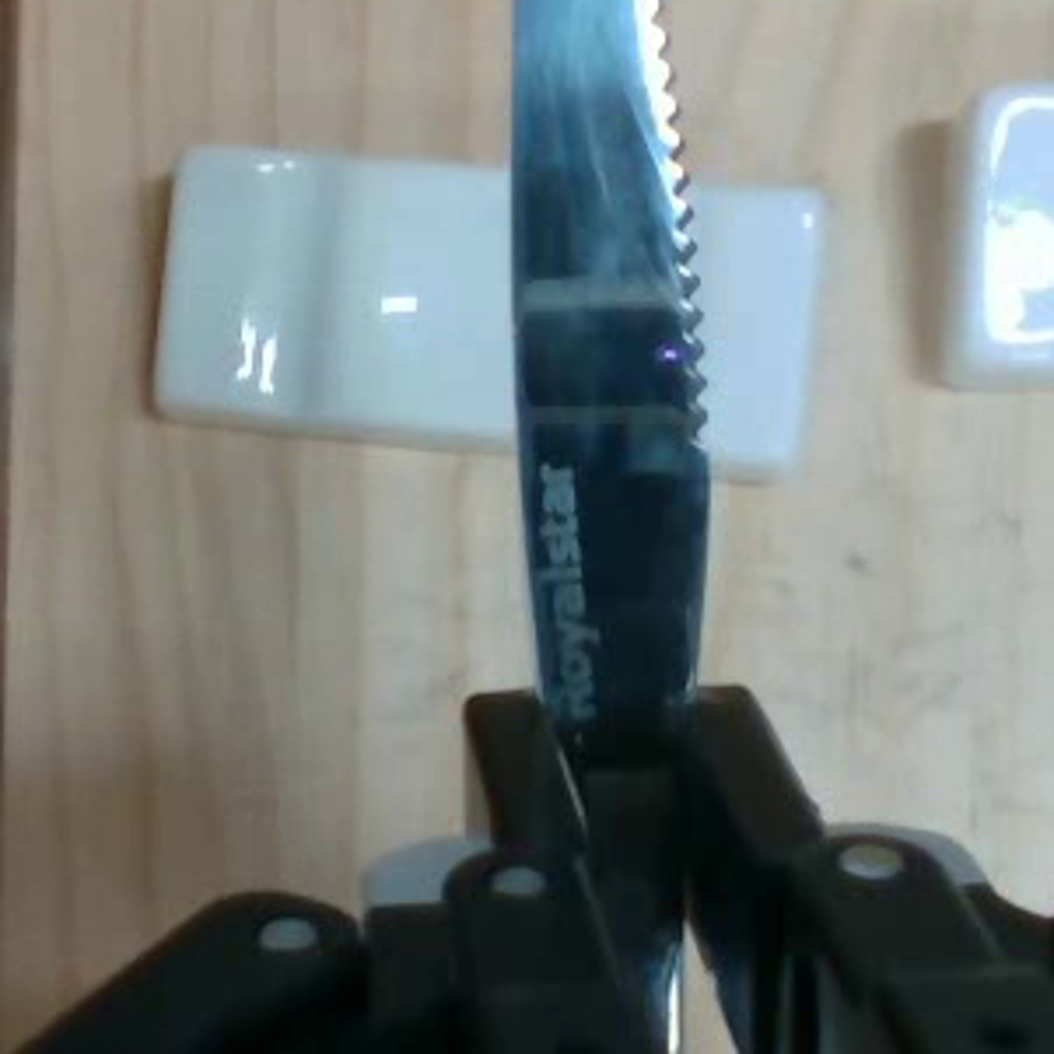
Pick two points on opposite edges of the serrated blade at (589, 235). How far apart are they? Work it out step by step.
Real size ≈ 1.4 cm
Edges: (514, 239), (689, 230)
Apparent size = √((689 - 514)² + (239 - 230)²) = 175 px
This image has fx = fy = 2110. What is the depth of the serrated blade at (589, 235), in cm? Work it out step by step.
Depth = focal length · real size / apparent size = 2110 · 1.4 / 175 = 16.9 cm
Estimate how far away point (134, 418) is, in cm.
35.5
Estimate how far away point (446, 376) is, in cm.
33.1
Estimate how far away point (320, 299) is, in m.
0.335
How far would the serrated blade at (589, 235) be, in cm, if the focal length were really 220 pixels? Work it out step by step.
Depth = focal length · real size / apparent size = 220 · 1.4 / 175 = 1.8 cm
